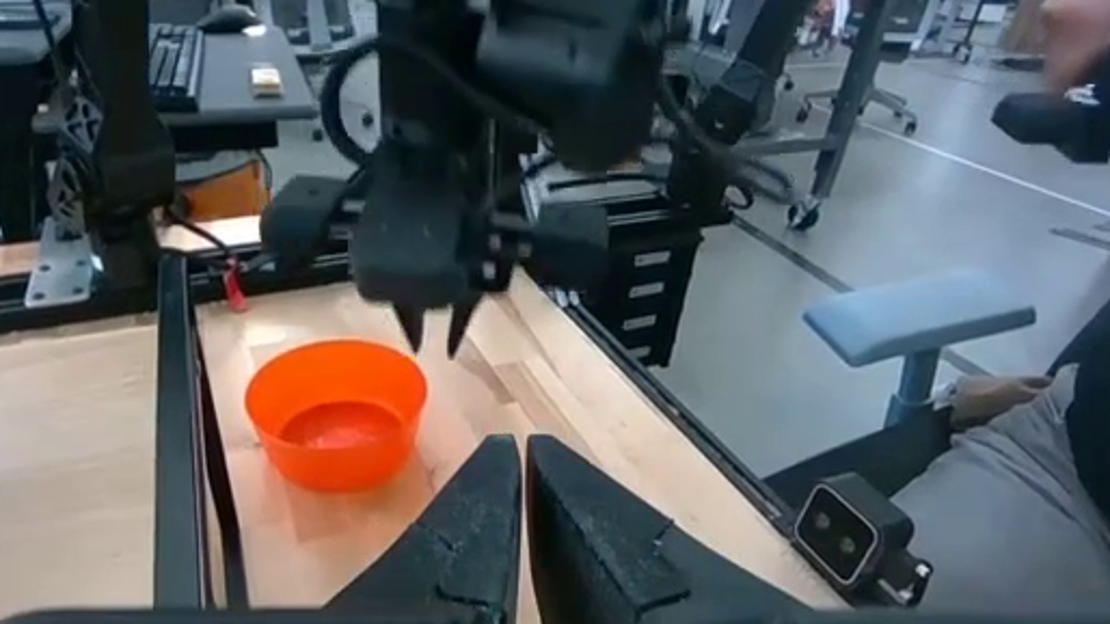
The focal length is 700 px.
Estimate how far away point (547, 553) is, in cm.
8.7
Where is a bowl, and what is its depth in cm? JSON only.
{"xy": [337, 391], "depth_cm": 50.9}
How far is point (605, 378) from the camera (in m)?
0.558
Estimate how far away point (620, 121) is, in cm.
28.0
